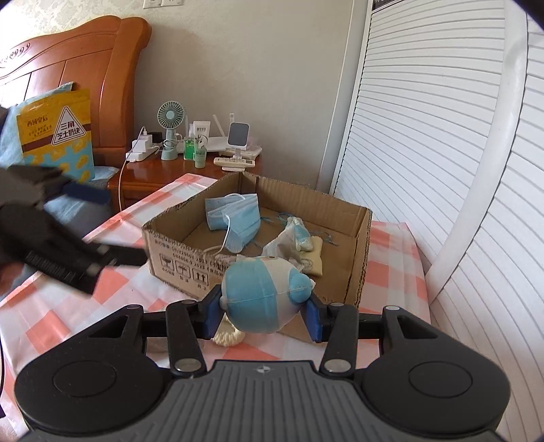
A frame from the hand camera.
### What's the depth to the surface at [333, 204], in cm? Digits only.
42.2

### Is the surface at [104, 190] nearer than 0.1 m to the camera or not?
No.

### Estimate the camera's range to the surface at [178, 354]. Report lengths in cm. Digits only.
6.4

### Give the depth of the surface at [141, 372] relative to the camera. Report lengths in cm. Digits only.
5.2

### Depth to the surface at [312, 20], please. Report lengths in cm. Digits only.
70.8

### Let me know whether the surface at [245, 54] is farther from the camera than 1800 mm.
No.

